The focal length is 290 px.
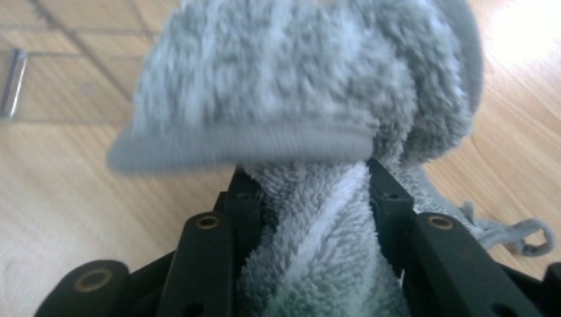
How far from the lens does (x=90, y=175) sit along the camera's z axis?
0.154 metres

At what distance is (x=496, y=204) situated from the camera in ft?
0.562

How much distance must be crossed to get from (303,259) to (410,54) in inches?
2.42

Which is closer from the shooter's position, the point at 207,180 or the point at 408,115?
the point at 408,115

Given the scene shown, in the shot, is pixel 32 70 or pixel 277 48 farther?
pixel 32 70

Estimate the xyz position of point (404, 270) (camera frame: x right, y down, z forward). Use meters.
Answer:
(0.031, 0.028, 0.070)

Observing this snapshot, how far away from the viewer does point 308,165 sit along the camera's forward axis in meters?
0.079

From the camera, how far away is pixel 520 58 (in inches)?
7.87

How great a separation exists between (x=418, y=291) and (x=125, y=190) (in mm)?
146

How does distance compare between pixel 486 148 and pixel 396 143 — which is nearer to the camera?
pixel 396 143

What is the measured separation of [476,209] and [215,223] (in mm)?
166

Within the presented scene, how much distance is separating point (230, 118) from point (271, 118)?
10mm

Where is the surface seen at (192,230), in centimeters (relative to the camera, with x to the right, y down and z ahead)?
(-2.1, 1.7, 6.7)

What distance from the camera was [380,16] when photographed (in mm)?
78

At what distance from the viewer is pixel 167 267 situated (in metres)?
0.067

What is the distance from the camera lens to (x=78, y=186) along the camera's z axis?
0.152 metres

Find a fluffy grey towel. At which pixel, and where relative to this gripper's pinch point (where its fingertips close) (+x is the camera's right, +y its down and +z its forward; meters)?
[298,79], offset (-0.004, -0.026, -0.040)

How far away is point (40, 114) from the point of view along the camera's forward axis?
15.9 cm
